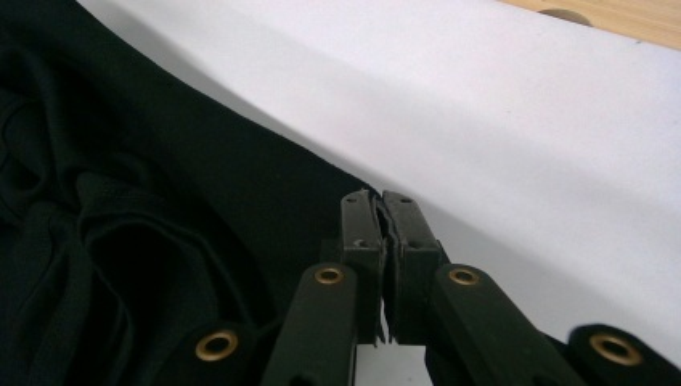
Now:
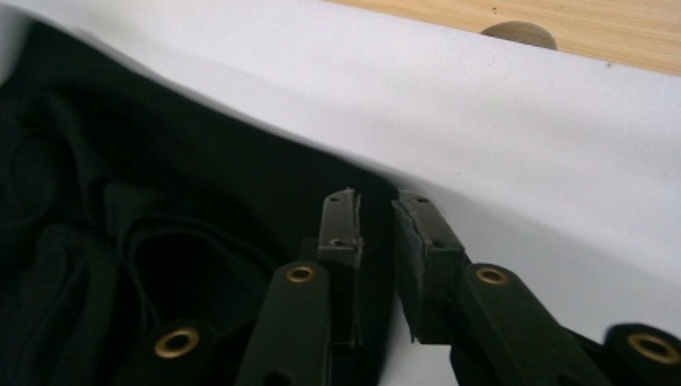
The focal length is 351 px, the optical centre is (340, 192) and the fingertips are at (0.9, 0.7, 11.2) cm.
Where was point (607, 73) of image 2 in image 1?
[635, 48]
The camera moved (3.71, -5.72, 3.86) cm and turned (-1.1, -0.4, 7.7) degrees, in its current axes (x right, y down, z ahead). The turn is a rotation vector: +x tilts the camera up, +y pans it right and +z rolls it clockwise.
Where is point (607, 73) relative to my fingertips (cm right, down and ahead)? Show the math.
Same point in image 1: (635, 48)
Lens distortion: small
Corrected for the turn = (635, 48) rotated by (1.1, 0.4, -7.7) degrees = (619, 0)
Disparity in y = 0 - 73 = -73 px
Pixels from centre = 0 - 192 = -192 px
Depth = (focal length * move down - pixels from centre * move ahead) / disparity = (351 * (-5.72) - (-192) * 3.86) / (-73) = (-2007.72 - (-741.12)) / (-73) = -1266.6 / (-73) = 17.4 cm
Right of the camera ~ 13.5 cm
Down from the camera ~ -6.0 cm
Offset = (right, down, depth) - fingertips = (13.5, -6.0, 17.4) - (0.9, 0.7, 11.2) = (12.6, -6.7, 6.2) cm
Would closing now pinch that exact spot? no
